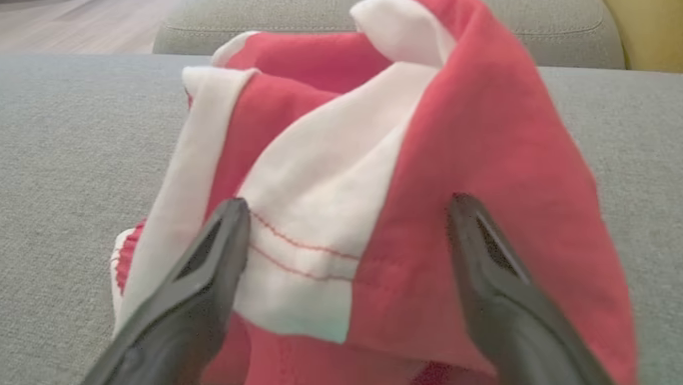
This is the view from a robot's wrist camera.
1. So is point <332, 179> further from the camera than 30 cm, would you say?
no
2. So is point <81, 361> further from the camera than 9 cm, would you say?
yes
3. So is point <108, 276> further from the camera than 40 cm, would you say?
no
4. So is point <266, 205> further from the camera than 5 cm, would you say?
yes
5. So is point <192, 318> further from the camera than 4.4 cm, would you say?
yes
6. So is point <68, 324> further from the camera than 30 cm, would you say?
no
